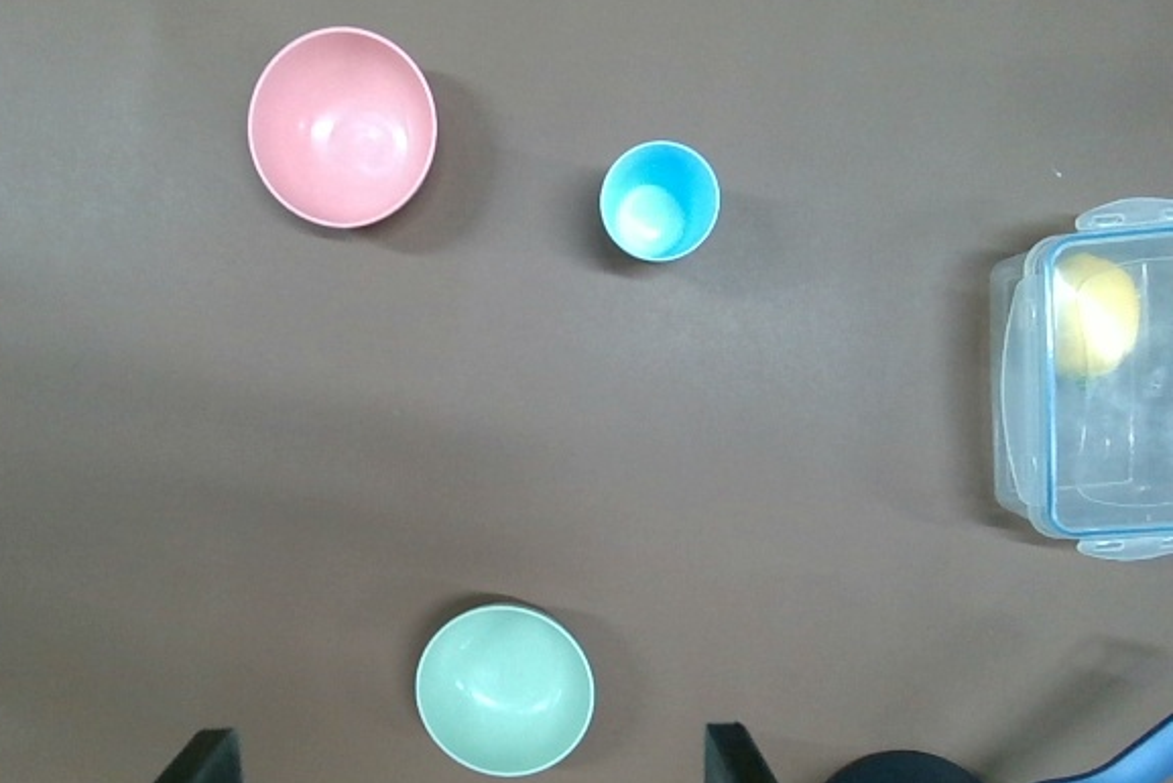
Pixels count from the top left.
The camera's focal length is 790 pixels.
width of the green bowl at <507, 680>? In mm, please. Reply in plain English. The span of the green bowl at <507, 680> from edge to edge is 135 mm.
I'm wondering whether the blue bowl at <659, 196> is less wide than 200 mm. yes
